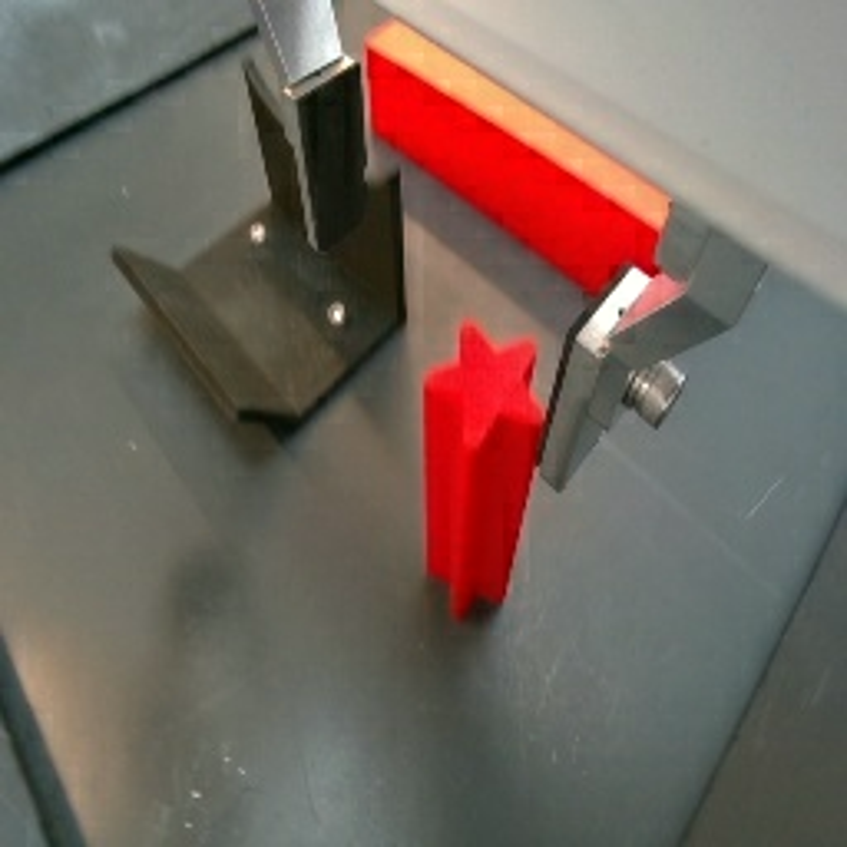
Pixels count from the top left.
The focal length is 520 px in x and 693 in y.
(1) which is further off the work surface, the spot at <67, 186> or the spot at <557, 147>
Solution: the spot at <557, 147>
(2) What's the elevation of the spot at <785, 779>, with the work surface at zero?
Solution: 2.1 cm
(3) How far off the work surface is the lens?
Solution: 21.5 cm
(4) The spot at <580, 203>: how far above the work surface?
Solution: 3.8 cm
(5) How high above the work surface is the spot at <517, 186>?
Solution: 2.7 cm
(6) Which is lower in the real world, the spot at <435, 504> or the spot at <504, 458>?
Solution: the spot at <435, 504>
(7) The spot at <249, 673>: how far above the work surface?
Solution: 0.0 cm
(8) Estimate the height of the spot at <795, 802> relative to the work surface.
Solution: 2.4 cm
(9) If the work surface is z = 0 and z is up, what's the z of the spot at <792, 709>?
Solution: 1.7 cm
